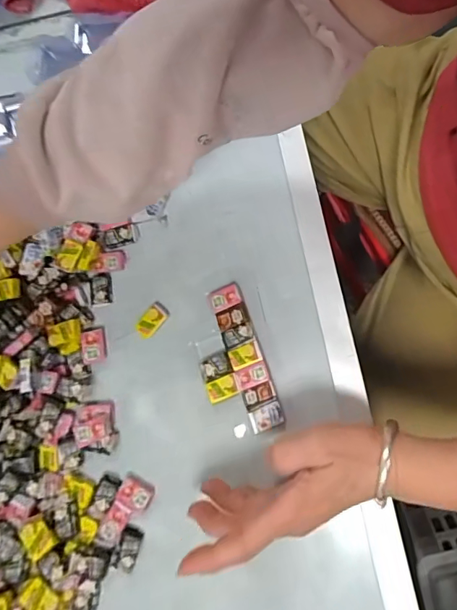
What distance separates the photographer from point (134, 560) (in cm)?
42.4

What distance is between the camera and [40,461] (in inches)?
17.07

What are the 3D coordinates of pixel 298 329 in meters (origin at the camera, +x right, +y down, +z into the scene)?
(0.065, 0.013, 0.392)

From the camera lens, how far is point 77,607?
1.419 feet

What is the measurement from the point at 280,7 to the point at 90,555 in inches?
16.44

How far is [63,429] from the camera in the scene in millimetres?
434

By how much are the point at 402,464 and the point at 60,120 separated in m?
0.318

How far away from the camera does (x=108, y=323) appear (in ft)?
1.415

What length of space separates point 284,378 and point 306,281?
82 mm

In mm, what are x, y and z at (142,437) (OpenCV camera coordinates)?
(-62, 96, 425)

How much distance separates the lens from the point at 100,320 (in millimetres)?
432

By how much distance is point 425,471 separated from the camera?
0.322 meters

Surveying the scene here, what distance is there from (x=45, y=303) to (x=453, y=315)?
0.370 m

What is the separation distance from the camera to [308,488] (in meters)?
0.329

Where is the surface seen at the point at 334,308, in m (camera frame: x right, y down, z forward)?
(0.096, -0.003, 0.386)

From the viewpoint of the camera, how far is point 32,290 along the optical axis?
421 mm
